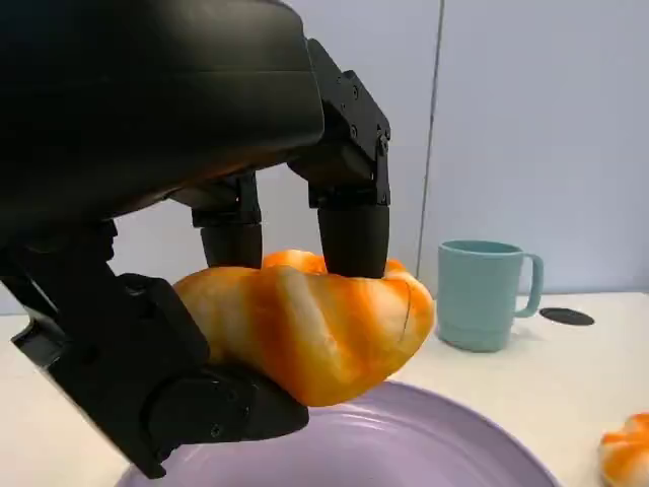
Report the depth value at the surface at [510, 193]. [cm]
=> about 48.9 centimetres
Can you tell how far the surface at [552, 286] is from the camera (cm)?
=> about 53.9 centimetres
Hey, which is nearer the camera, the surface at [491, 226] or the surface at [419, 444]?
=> the surface at [419, 444]
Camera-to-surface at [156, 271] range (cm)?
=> about 43.1 centimetres
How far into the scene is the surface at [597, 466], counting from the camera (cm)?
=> about 22.9 centimetres
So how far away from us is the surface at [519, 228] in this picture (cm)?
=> about 50.5 centimetres
